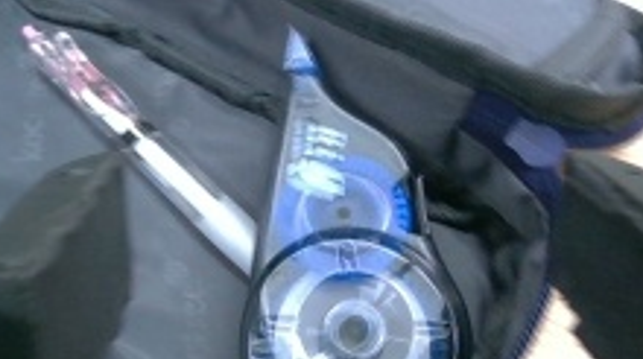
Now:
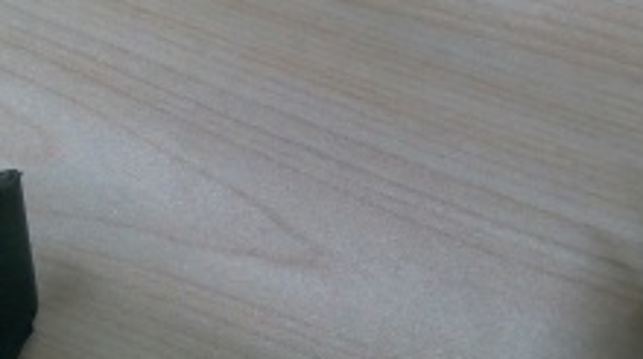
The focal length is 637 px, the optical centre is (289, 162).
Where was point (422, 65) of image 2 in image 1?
out of view
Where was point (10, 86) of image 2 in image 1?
out of view
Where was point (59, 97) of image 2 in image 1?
out of view
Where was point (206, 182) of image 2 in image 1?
out of view
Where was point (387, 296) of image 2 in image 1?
out of view
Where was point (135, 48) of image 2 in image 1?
out of view
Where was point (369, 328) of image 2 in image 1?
out of view
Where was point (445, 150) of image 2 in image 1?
out of view
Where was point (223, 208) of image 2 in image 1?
out of view
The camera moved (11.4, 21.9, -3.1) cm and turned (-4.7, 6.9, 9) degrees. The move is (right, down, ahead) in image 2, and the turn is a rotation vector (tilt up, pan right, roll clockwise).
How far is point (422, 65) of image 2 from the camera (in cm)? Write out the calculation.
Match in image 1: out of view, so can't triangulate
Depth ≈ 11.6 cm
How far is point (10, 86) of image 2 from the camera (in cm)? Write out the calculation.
Match in image 1: out of view, so can't triangulate
Depth ≈ 11.5 cm
